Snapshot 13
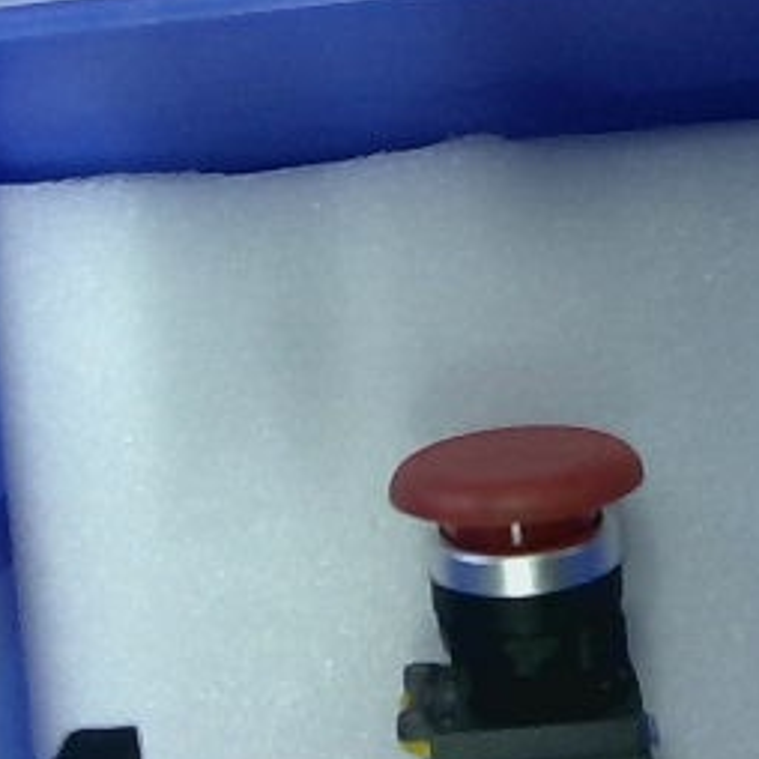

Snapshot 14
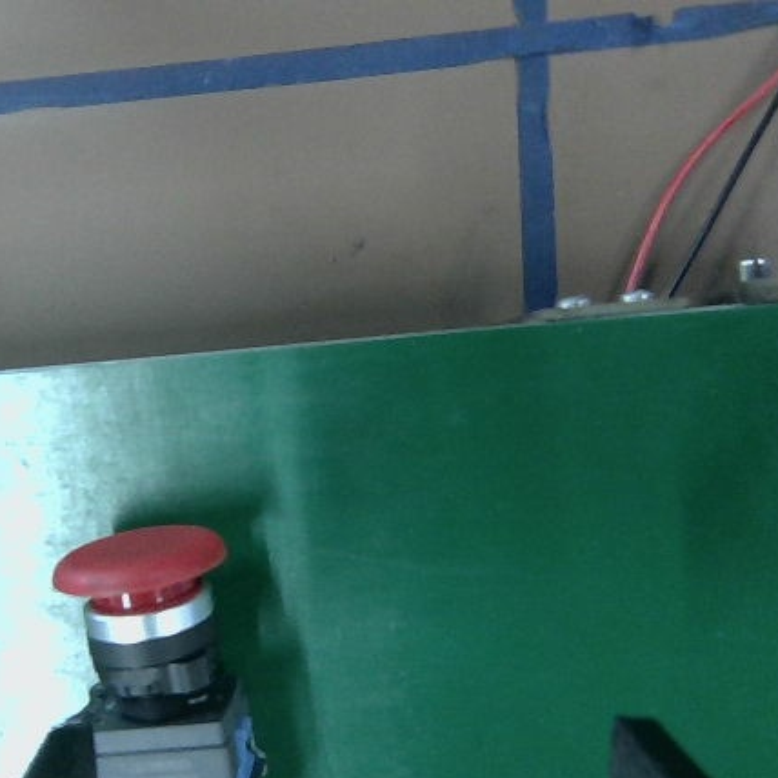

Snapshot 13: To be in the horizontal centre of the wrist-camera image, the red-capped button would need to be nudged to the left.
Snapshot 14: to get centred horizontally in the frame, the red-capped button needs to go right.
